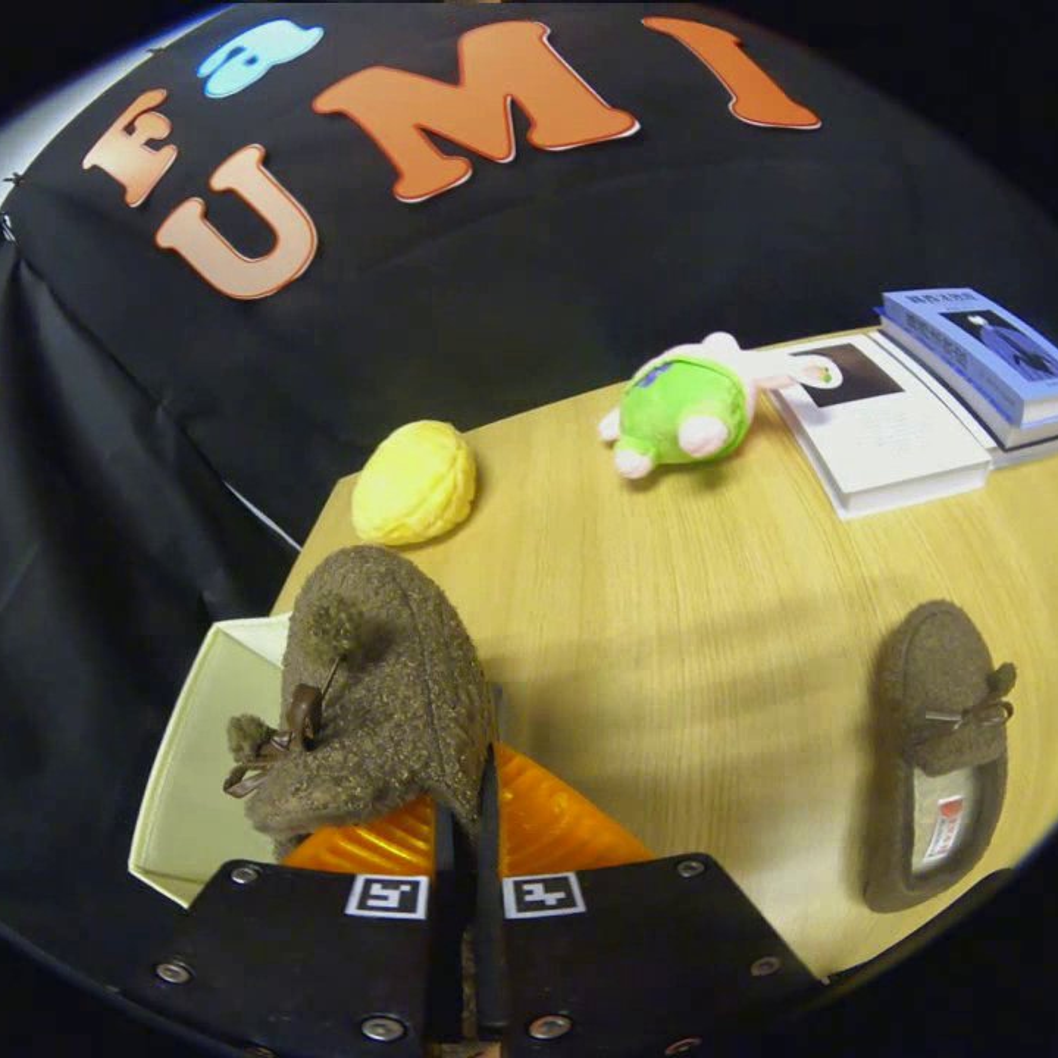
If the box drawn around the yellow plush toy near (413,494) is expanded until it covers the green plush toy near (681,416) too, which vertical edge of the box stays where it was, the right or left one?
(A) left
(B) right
A
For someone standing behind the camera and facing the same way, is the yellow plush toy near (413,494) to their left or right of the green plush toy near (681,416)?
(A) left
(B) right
A
